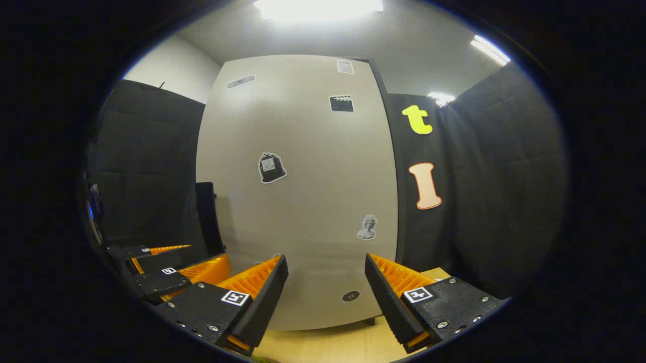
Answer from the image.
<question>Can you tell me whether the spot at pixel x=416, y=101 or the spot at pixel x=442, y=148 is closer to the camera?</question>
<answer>The spot at pixel x=442, y=148.</answer>
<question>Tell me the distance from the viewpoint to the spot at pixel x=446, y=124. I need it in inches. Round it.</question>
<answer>About 32 inches.</answer>
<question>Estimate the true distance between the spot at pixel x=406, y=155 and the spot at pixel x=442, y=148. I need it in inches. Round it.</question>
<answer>About 11 inches.</answer>
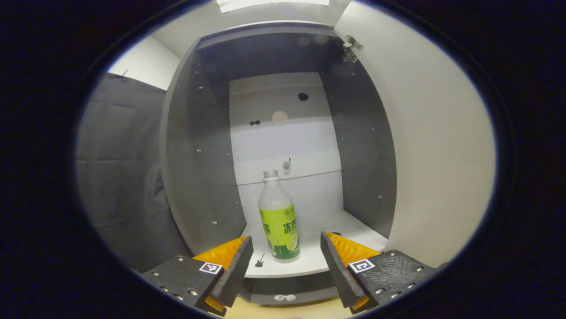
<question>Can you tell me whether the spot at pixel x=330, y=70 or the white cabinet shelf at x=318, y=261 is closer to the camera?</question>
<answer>The white cabinet shelf at x=318, y=261.</answer>
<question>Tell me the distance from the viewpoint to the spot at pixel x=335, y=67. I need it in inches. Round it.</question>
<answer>About 13 inches.</answer>
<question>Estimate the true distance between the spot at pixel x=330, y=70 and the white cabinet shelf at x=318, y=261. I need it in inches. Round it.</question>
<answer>About 25 inches.</answer>
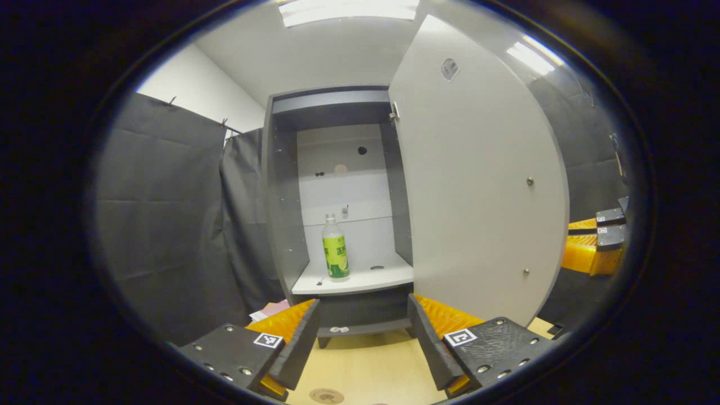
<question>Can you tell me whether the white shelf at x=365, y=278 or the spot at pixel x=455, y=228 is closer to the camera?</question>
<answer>The spot at pixel x=455, y=228.</answer>
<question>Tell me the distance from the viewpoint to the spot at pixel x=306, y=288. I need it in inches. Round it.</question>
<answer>About 18 inches.</answer>
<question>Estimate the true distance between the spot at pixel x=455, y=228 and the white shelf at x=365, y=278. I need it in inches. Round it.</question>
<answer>About 14 inches.</answer>
